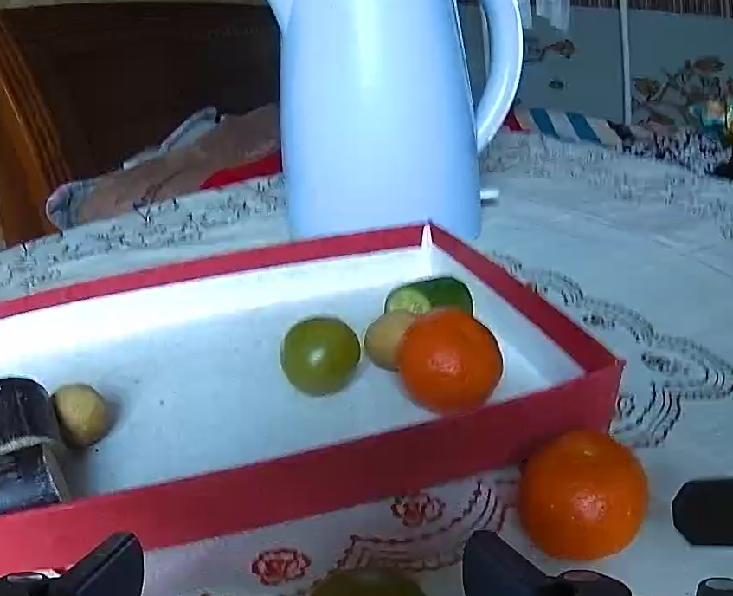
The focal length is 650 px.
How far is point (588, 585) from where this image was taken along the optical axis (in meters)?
0.095

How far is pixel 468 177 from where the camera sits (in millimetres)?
476

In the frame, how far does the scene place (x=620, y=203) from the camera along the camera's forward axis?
1.814 ft

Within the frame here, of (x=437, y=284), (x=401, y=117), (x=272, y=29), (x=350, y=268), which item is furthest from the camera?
(x=272, y=29)

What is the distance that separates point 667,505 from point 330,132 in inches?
12.78

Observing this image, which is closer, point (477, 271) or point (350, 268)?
point (477, 271)

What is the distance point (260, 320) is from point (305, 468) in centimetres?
16.4

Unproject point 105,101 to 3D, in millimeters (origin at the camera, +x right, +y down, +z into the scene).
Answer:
(-556, -445, 1298)

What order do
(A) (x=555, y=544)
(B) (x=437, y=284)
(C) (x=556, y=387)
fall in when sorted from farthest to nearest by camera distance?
(B) (x=437, y=284)
(C) (x=556, y=387)
(A) (x=555, y=544)

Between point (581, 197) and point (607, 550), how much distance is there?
1.464 ft

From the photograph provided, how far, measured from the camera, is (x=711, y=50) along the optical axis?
3.039m

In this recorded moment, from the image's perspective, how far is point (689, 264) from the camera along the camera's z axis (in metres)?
0.415

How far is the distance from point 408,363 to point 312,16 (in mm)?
274

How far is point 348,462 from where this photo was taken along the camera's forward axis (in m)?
0.204

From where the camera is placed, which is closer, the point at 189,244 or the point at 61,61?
the point at 189,244

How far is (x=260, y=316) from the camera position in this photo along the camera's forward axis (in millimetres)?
356

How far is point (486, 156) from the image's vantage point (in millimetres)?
746

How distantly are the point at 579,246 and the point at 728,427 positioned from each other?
228mm

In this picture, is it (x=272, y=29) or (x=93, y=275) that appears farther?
(x=272, y=29)

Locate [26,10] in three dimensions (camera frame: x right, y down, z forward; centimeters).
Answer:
(-67.8, -62.4, 112.3)

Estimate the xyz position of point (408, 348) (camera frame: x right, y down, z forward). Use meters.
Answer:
(0.017, 0.020, 0.255)

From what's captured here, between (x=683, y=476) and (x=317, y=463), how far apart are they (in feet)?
0.450

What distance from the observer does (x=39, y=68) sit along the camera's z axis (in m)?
1.111
